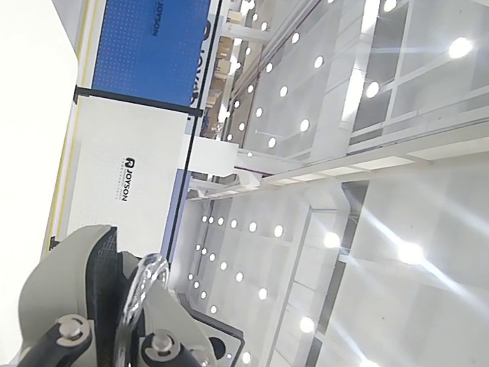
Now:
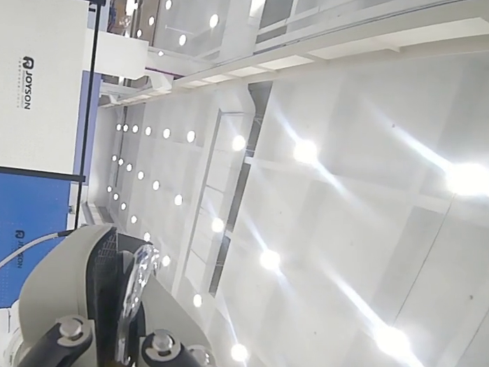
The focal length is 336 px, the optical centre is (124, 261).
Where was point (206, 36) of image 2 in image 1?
[296, 139]
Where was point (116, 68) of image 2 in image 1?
[206, 166]
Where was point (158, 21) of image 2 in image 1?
[248, 126]
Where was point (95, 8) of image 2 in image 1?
[193, 117]
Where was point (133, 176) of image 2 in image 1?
[216, 266]
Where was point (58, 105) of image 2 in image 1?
[152, 198]
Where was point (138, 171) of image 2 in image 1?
[221, 261]
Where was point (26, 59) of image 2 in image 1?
[128, 160]
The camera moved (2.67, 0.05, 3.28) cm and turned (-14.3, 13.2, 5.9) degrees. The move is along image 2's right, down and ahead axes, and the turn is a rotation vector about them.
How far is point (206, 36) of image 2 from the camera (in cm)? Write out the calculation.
In image 1: (296, 139)
Lens distortion: too large to triangulate
Depth ≈ 642.3 cm
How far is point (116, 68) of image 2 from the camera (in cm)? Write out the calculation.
In image 1: (206, 166)
Lens distortion: small
With the camera's turn undone = (206, 166) rotated by (14.3, -13.2, -5.9) degrees = (116, 65)
Shift in y = 65 − 68 = -3 px, too small to triangulate
Depth ≈ 640.4 cm
